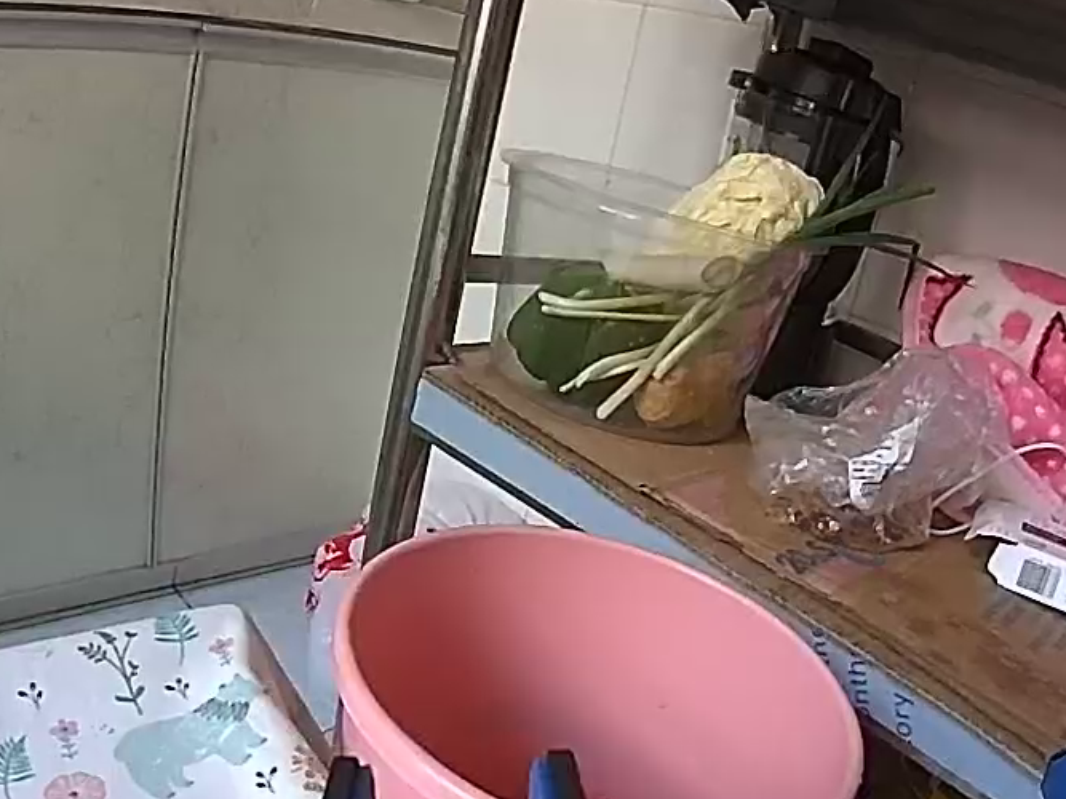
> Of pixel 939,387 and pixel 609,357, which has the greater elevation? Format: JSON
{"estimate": "pixel 939,387"}
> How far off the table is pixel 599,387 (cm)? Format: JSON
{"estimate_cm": 6.3}
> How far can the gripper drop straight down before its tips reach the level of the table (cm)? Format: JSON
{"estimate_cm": 16.5}
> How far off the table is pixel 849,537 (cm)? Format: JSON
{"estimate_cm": 4.7}
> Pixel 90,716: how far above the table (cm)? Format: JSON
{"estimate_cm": 0.0}
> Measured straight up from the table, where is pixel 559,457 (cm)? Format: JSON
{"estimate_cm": 2.6}
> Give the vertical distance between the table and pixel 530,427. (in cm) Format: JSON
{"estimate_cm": 3.1}
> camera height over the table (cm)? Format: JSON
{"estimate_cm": 25.6}
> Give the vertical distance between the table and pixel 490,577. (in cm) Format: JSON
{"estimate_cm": 1.9}
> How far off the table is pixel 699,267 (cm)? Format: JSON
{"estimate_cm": 15.9}
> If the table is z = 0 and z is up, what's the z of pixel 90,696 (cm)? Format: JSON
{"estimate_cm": 0.0}
